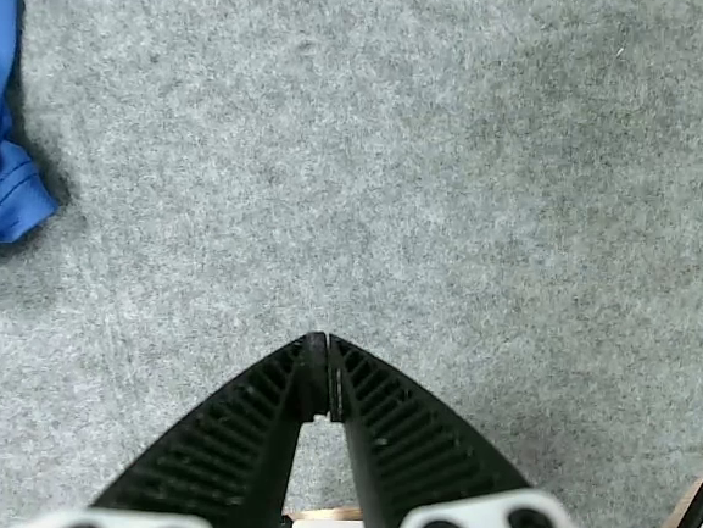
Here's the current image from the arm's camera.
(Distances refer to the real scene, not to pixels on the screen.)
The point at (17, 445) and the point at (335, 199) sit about 214 millimeters from each other.
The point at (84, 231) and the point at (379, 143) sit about 150 millimeters from each other.
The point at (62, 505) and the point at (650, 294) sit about 319 millimeters from each other.
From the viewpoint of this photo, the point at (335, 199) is 263 millimeters away.
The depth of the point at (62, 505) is 297 millimeters.
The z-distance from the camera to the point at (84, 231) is 272 millimeters.
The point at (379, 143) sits 259 millimeters from the camera.
